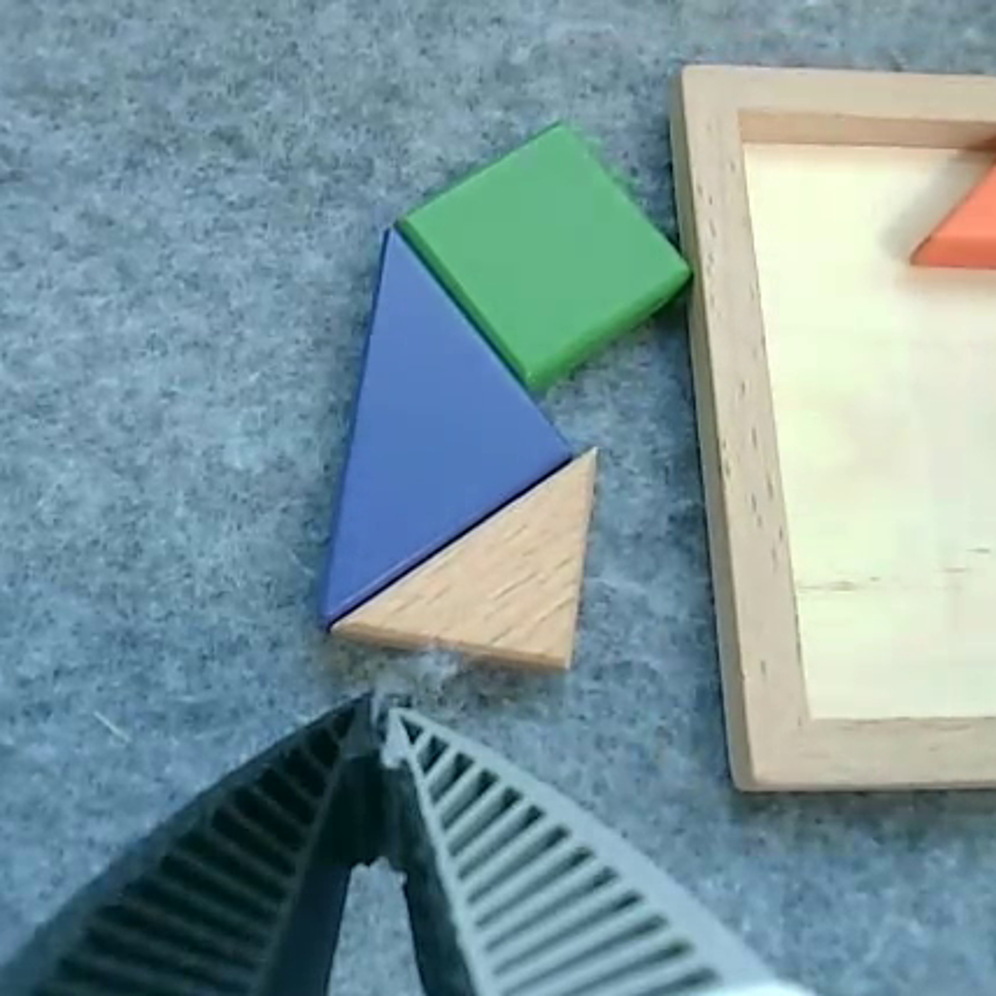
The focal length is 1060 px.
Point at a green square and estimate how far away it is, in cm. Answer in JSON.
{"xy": [543, 247], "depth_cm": 16.0}
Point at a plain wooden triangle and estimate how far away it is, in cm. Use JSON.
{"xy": [494, 592], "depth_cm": 14.5}
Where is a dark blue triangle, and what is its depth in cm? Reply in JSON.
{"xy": [434, 431], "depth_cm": 15.2}
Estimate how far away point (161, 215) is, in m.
0.162
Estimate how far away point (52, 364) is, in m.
0.154
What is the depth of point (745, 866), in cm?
14.6
